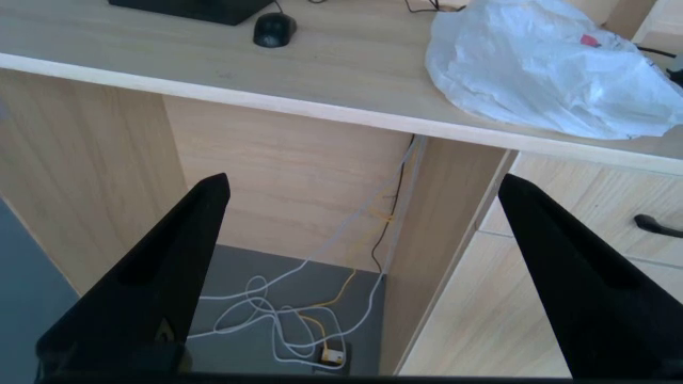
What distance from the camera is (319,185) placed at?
1085mm

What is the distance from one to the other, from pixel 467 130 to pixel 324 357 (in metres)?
0.97

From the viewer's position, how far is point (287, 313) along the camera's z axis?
1.22 metres

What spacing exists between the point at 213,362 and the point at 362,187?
2.391ft

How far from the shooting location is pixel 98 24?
48.8cm

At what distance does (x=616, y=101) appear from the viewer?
0.32 metres

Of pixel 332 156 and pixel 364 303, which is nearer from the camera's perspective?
pixel 332 156

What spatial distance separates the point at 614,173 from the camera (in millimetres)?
388

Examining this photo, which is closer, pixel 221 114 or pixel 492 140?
pixel 492 140

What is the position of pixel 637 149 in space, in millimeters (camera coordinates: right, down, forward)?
(305, -50, 366)

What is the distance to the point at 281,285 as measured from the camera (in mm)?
1287

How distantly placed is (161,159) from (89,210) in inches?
9.89

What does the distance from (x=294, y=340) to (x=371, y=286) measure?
0.33 m

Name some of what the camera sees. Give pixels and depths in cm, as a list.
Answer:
- bag (550, 64): 31.0 cm

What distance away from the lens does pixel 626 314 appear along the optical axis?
0.249 feet

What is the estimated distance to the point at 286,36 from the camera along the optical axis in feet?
1.61

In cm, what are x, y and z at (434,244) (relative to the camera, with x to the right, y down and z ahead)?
(17.0, 9.0, 66.9)

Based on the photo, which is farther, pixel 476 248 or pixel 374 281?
pixel 374 281
